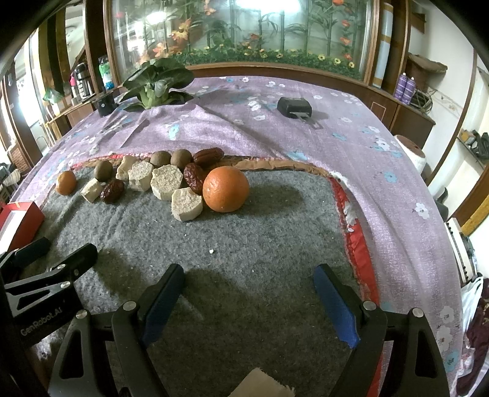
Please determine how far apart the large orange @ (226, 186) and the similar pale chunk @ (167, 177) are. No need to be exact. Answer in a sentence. It's about 6 cm.
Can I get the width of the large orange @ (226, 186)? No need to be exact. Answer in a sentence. It measures about 3 cm.
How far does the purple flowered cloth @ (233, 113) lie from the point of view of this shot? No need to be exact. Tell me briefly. Around 28 cm.
